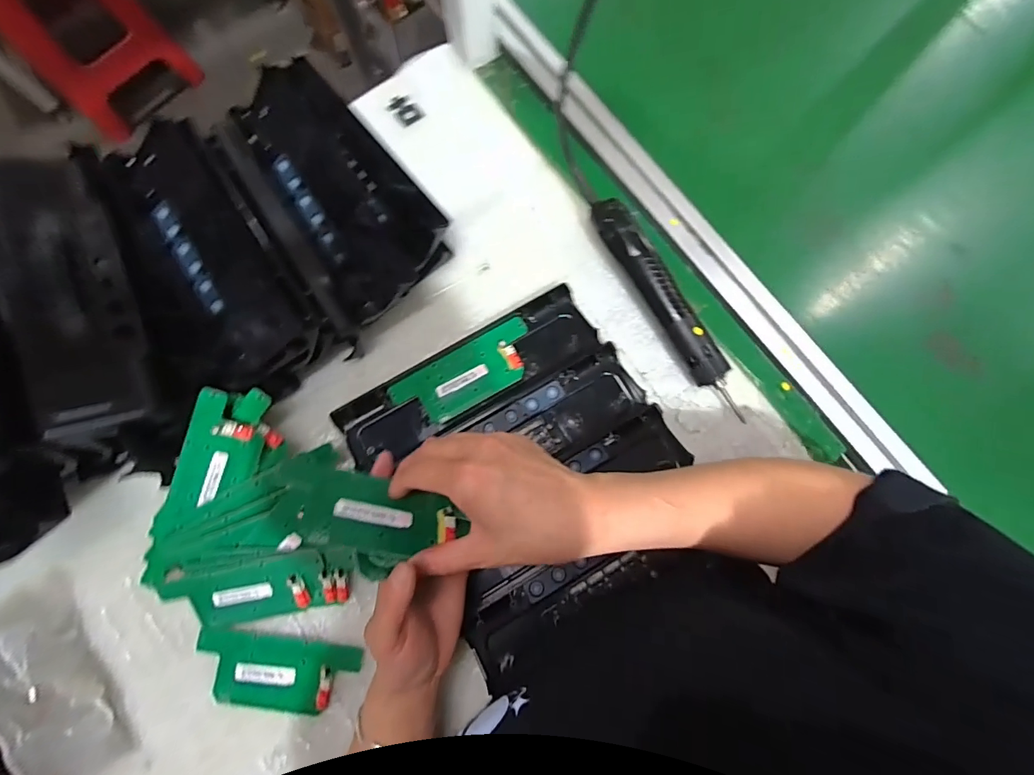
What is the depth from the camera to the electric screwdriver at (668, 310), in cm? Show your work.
Opposite edges: (598, 200), (745, 423)
Physical size across the view ≈ 24.9 cm
Size in the image = √((745 - 598)² + (423 - 200)²) = 267 px
Focal length ≈ 460 px
Distance = focal length · physical size / size in the image = 460 · 24.9 / 267 = 42.9 cm
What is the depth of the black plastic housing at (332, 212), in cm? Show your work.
Opposite edges: (234, 107), (400, 298)
Physical size across the view ≈ 24.3 cm
Size in the image = √((400 - 234)² + (298 - 107)²) = 253 px
Distance = focal length · physical size / size in the image = 460 · 24.3 / 253 = 44.2 cm
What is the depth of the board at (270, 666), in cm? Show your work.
Opposite edges: (196, 645), (361, 667)
Physical size across the view ≈ 13.6 cm
Size in the image = √((361 - 196)² + (667 - 645)²) = 166 px
Distance = focal length · physical size / size in the image = 460 · 13.6 / 166 = 37.7 cm
